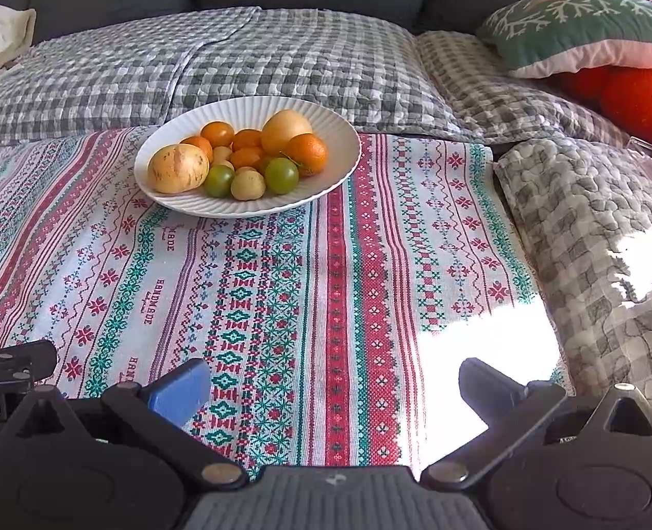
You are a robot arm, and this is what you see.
depth from camera for the green cushion seen at <594, 31>
34.3 centimetres.
Find how much deeper the point at <381, 308> is than the point at <585, 498> in this image.
22.6 centimetres.
camera to the point at <533, 48> distance pls
40.0 centimetres.
Is the point at <283, 12> further back in the scene than the point at <419, 288>? (yes/no)
Yes.
Less than 70 centimetres between the lens and the point at <152, 197>? (yes/no)
Yes.
Say whether the point at <493, 278> is located less than 20 centimetres from the camera that shot this. (yes/no)
No.
